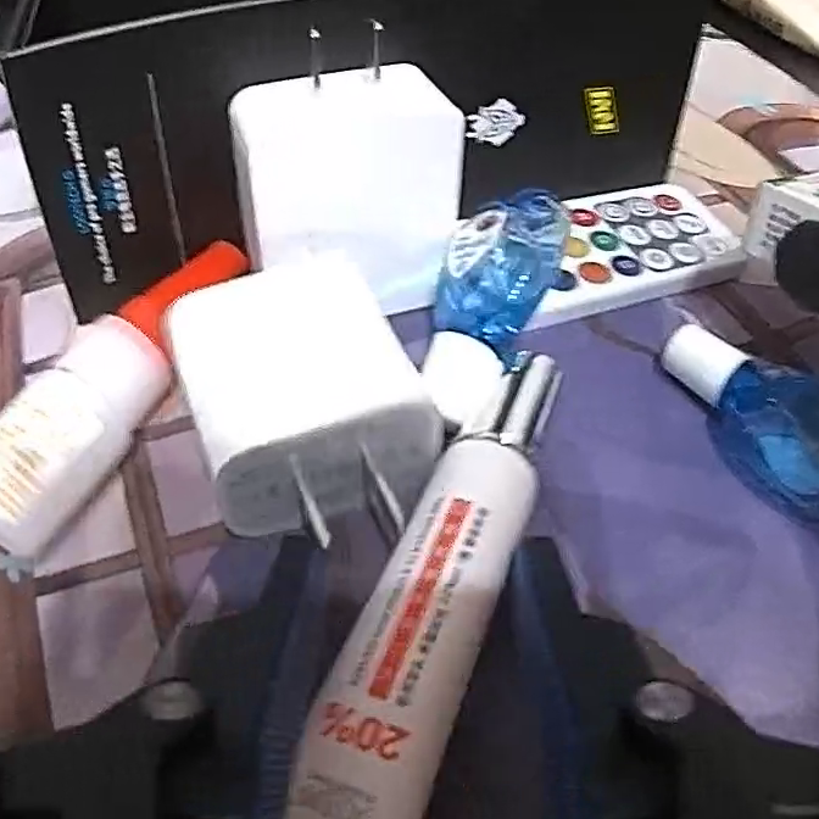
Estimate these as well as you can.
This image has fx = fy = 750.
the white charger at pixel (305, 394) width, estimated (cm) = 3.9
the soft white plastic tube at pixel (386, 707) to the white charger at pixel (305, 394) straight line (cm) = 5.4
